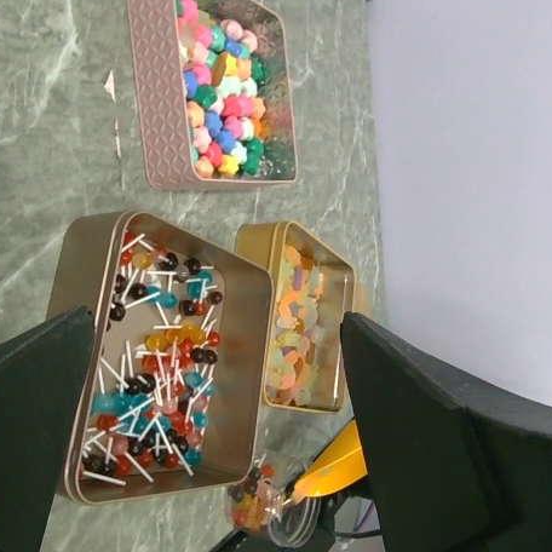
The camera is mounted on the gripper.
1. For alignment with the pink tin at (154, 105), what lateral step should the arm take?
left by 6 cm
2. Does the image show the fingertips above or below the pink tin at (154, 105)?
below
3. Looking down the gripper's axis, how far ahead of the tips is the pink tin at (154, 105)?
25 cm
